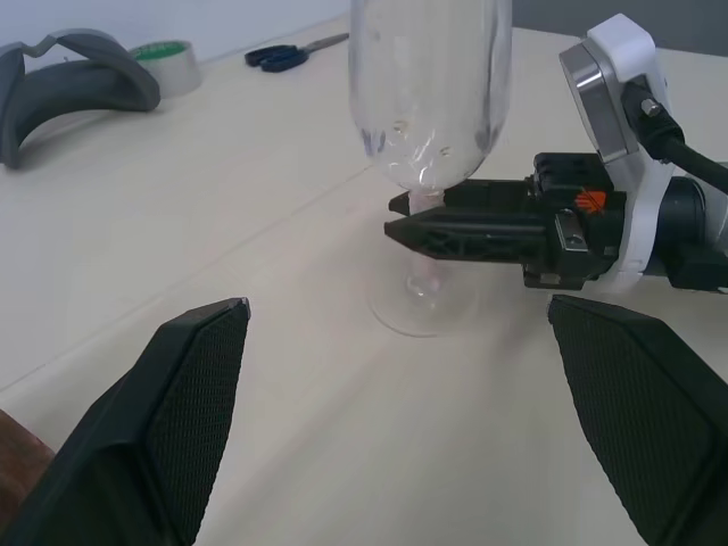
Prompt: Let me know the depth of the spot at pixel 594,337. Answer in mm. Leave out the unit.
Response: 85

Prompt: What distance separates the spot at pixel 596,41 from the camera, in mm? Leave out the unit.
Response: 155

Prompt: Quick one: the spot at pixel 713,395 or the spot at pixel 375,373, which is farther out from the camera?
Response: spot at pixel 375,373

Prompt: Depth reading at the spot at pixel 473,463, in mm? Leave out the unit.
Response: 199

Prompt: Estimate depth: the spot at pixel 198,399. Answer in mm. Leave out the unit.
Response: 72

